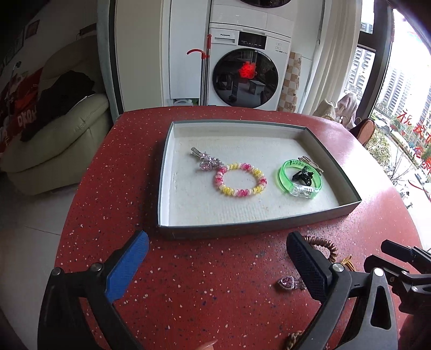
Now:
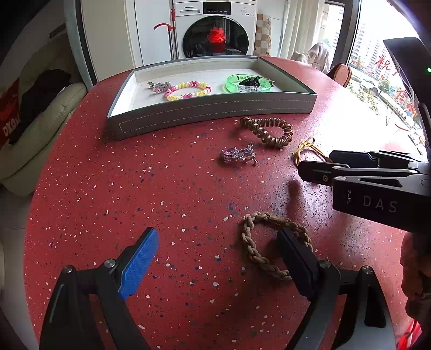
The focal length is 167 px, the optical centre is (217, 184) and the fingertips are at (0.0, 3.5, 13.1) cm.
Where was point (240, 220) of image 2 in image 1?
[286, 336]
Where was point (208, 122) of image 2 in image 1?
[265, 234]
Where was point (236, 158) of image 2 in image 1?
[292, 289]
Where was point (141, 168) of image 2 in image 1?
[202, 289]
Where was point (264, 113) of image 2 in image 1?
[314, 222]
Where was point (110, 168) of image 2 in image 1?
[163, 279]
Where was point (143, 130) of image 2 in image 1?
[198, 238]
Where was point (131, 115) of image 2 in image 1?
[187, 228]
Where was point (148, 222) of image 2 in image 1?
[214, 340]
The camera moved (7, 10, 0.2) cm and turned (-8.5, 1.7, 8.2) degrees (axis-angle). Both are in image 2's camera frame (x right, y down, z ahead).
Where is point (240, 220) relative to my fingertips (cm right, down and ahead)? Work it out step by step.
Same point in image 1: (286, 336)
Lens distortion: too large to triangulate
Depth by eye ≈ 12.6 cm
Right of the camera = (x - centre x) × depth / focal length = (240 - 217) × 12.6 / 167 = 1.7 cm
Down from the camera = (y - centre y) × depth / focal length = (220 - 184) × 12.6 / 167 = 2.7 cm
Offset = (right, down, depth) - fingertips = (1.7, 2.7, 12.6) - (0.0, 3.5, 13.1) = (1.7, -0.8, -0.5) cm
Between the fingers? yes
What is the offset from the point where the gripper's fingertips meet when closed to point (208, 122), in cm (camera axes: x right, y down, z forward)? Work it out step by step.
Same point in image 1: (265, 234)
Lens distortion: too large to triangulate
Depth by eye ≈ 19.4 cm
Right of the camera ≈ -1.1 cm
Down from the camera ≈ -7.6 cm
Offset = (right, down, depth) - fingertips = (-1.1, -7.6, 19.4) - (0.0, 3.5, 13.1) = (-1.1, -11.1, 6.3) cm
Between the fingers? no
